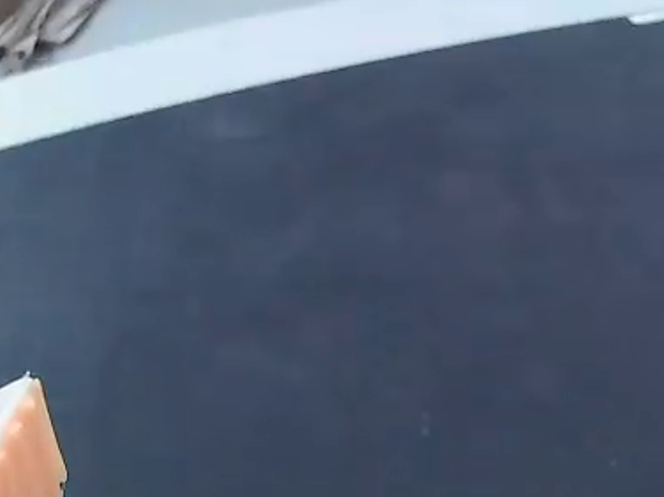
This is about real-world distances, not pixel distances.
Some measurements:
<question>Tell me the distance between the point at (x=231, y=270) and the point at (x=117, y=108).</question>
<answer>27.2 cm</answer>
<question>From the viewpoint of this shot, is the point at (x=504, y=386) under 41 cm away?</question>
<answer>Nope</answer>
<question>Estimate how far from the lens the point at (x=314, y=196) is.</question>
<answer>78.6 cm</answer>
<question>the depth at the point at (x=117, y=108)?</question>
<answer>90.9 cm</answer>
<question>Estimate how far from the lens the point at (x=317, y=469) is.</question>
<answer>58.3 cm</answer>
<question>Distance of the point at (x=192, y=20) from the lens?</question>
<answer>270.9 cm</answer>
